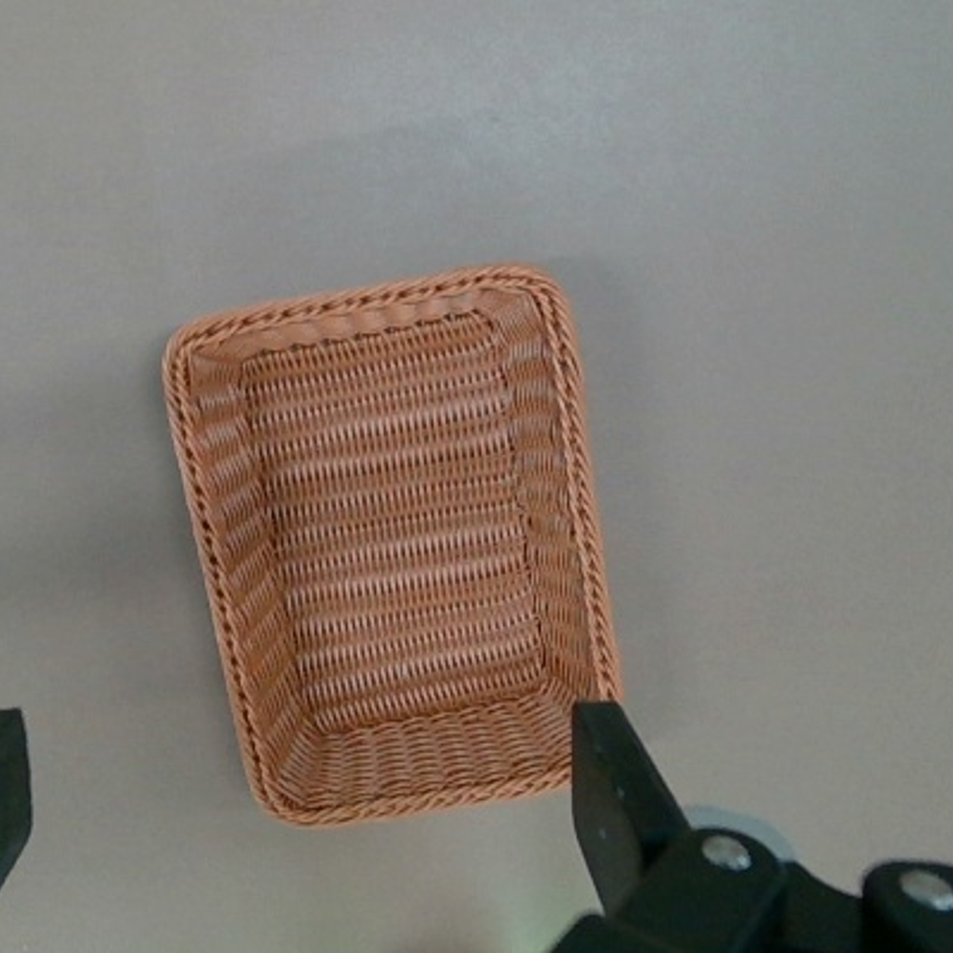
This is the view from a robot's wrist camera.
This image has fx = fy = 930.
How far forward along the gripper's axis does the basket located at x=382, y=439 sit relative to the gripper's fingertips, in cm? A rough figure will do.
about 45 cm

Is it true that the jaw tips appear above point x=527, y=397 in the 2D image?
no

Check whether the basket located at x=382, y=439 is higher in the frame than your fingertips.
yes

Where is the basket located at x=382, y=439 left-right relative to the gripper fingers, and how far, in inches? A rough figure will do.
right 1 in

